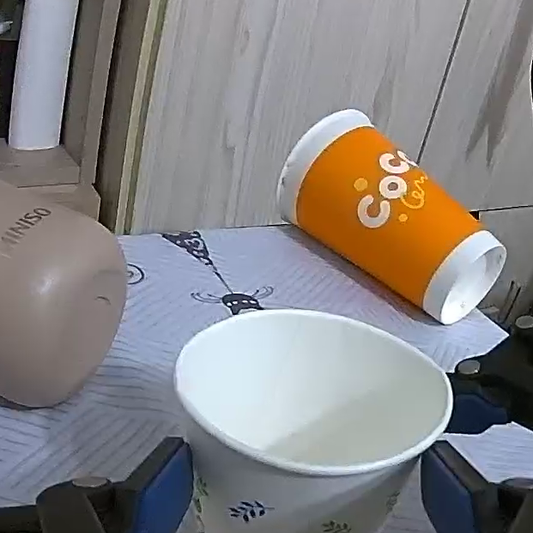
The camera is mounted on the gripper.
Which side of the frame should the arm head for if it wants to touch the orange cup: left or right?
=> right
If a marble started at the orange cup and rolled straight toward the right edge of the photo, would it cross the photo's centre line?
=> no
